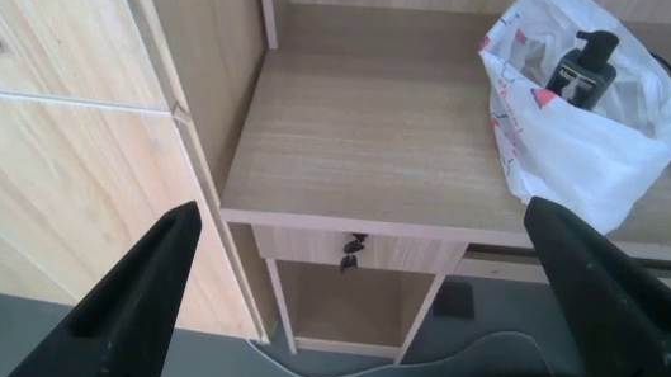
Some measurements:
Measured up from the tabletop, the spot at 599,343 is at 32 cm.
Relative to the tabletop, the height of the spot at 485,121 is 0 cm.
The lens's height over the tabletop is 41 cm.
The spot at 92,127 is 7 cm above the tabletop.
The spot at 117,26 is 20 cm above the tabletop.
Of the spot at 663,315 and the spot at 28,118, the spot at 28,118 is lower.
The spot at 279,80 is 0 cm above the tabletop.
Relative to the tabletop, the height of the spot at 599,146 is 10 cm.
